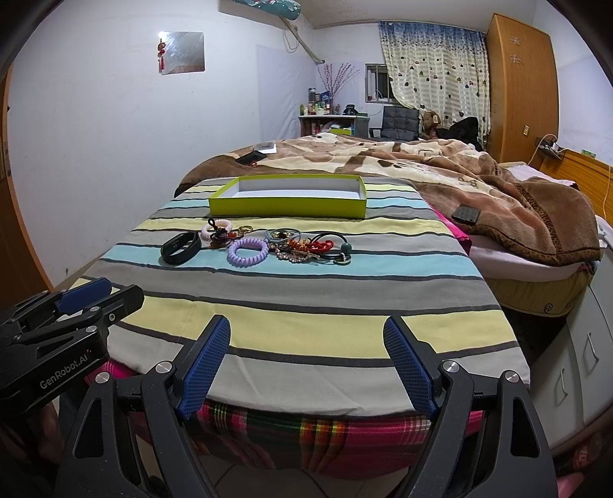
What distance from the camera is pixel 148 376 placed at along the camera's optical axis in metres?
0.064

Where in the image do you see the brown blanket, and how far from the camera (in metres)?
[498, 199], 0.662 metres

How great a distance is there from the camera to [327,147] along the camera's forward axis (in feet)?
3.965

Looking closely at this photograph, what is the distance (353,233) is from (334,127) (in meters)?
2.572

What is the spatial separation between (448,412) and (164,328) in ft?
0.742

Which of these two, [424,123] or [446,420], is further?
[424,123]

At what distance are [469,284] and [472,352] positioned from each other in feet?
0.321

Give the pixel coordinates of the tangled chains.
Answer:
[303, 249]

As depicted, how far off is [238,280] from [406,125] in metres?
2.674

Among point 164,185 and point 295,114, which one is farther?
point 295,114

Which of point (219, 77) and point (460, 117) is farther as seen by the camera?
point (460, 117)

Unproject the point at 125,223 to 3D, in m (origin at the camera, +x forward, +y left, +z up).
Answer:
(1.263, 1.231, 0.229)

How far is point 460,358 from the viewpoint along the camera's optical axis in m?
0.152

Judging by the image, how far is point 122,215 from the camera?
1.221 m

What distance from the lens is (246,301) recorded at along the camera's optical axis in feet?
0.727

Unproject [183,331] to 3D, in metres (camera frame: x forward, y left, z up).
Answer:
(0.187, 0.111, -0.068)

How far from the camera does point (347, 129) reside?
7.553ft

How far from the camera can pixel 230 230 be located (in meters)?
0.346

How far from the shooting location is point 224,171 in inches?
35.75
